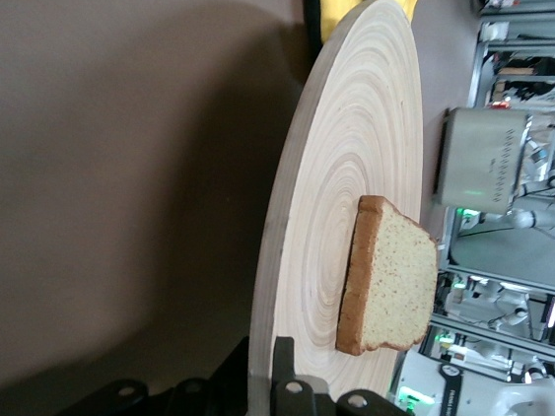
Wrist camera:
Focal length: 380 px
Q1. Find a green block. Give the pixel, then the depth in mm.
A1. No green block in view, so I can't say.

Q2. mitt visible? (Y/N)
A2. N

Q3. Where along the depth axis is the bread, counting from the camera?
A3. Seen from the camera, the bread lies at a depth of 286 mm.

